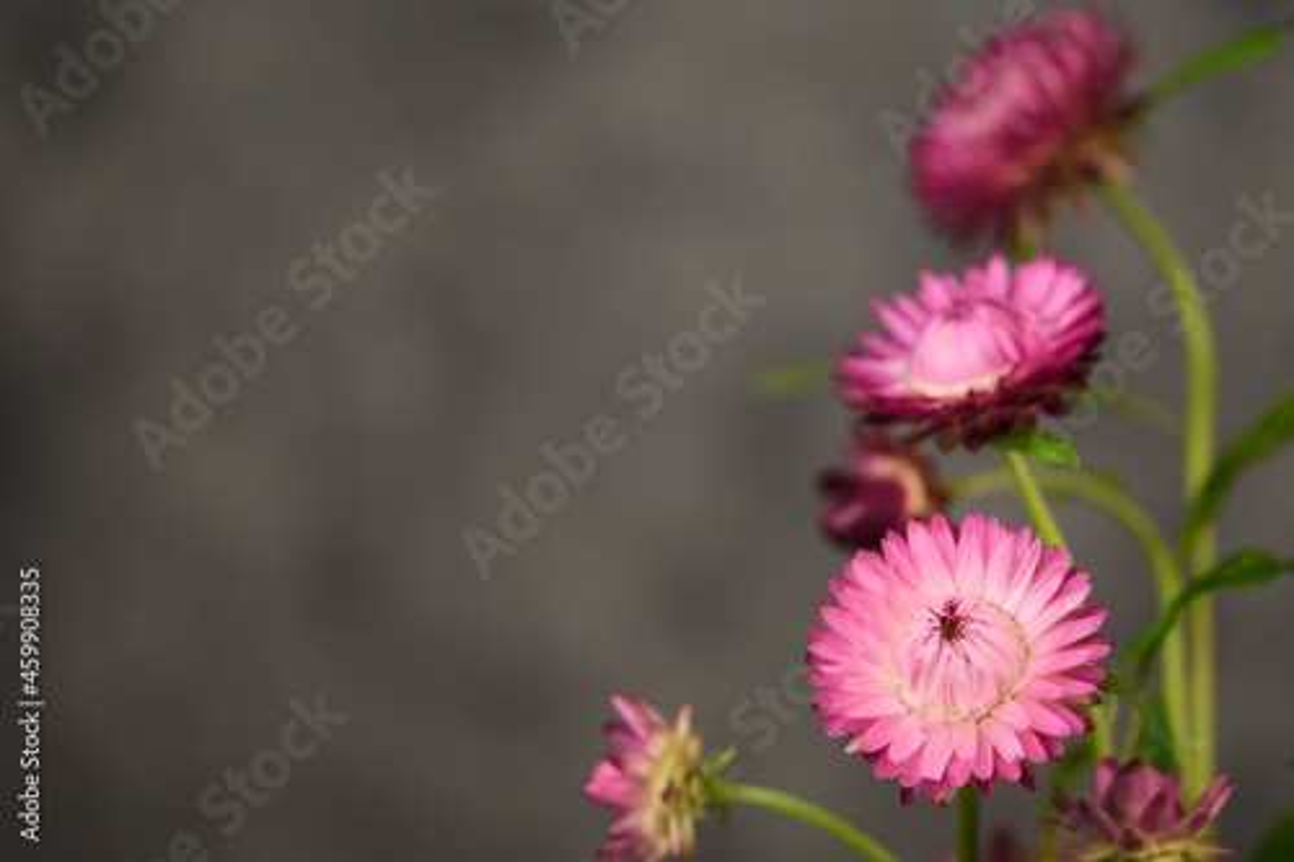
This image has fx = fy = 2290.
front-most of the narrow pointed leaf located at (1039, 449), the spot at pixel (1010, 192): the narrow pointed leaf located at (1039, 449)
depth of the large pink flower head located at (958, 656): 30 cm
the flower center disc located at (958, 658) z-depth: 30 cm
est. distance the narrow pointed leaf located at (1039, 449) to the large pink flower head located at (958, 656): 4 cm
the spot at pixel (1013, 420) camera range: 34 cm
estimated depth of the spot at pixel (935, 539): 31 cm
